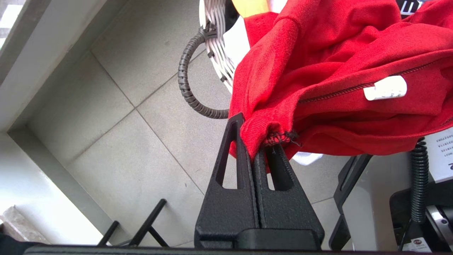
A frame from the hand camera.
Query: Estimate the offset from the camera to the small white neck label in metres, expressed along x forward, y left, z up.
Result: 0.137, -0.099, 0.025
